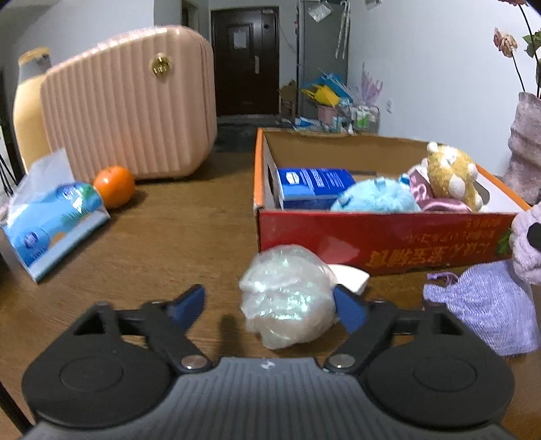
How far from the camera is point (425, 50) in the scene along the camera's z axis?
36.22 inches

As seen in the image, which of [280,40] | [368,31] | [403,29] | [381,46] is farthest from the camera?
[280,40]

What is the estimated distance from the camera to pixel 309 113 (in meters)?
2.681

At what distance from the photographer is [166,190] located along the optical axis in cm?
35.2

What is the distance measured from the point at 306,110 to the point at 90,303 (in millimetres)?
2916

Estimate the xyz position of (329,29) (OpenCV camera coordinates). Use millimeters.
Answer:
(660, -2149, 2090)

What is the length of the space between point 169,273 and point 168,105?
0.226m

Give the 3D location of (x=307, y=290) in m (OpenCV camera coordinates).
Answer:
(0.020, 0.034, 0.130)

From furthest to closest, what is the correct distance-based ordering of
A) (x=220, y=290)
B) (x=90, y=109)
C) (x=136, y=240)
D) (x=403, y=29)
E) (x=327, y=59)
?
(x=327, y=59)
(x=403, y=29)
(x=90, y=109)
(x=136, y=240)
(x=220, y=290)

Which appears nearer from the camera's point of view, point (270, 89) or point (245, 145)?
point (245, 145)

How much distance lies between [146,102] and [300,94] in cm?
265.9

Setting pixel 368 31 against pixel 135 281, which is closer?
pixel 135 281

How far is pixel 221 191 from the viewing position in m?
0.346

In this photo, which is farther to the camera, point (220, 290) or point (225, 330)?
point (220, 290)

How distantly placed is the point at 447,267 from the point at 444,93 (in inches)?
45.28

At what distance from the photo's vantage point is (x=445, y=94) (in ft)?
2.824

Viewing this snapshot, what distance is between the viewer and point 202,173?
0.400 metres

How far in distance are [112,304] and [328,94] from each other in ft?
8.144

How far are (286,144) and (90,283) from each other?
315mm

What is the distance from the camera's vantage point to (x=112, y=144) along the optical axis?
0.320 meters

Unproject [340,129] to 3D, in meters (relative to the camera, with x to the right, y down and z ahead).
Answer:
(0.608, -0.820, 1.974)

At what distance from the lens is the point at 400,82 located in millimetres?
1278

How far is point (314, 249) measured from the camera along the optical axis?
0.186m
